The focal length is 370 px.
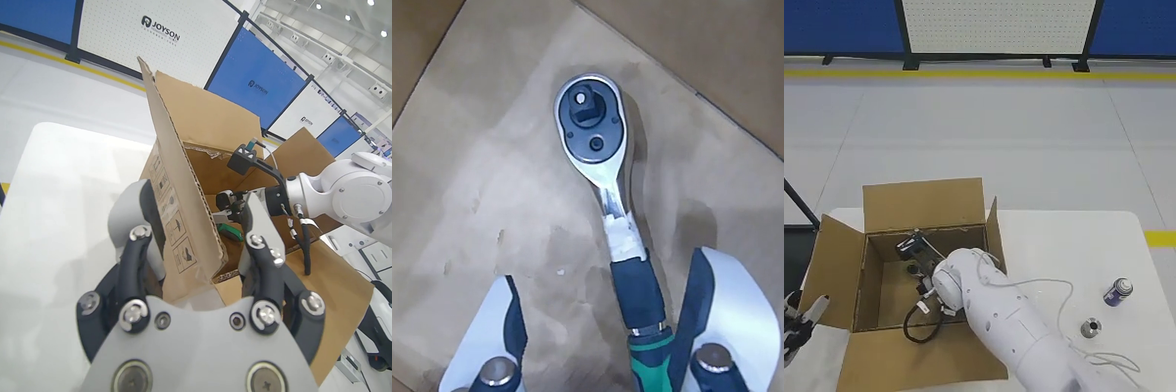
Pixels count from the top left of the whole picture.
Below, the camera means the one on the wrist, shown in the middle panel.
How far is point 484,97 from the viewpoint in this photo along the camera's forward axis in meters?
0.189

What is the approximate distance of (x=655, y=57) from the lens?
17.3 centimetres

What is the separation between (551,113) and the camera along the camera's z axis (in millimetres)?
183

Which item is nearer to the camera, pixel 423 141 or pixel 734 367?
pixel 734 367

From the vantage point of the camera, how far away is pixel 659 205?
17.3 cm

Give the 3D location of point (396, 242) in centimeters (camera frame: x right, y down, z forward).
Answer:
(-10.1, 2.6, 19.8)

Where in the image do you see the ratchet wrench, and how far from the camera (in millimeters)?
[598,135], 155 millimeters

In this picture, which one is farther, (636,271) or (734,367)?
(636,271)

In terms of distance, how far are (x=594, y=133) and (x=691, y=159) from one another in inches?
1.89

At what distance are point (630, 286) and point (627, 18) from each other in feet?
0.370

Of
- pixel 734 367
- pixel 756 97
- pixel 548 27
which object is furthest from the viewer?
pixel 548 27

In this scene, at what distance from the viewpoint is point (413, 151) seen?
0.196 m

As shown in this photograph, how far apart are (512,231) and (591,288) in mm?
49

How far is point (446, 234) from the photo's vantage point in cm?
19.3

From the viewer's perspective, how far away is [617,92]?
15.4 centimetres

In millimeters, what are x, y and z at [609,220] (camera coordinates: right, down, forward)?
(9, 13, 160)

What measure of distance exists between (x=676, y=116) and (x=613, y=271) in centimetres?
7.6

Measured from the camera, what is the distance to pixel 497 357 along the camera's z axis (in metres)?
0.087
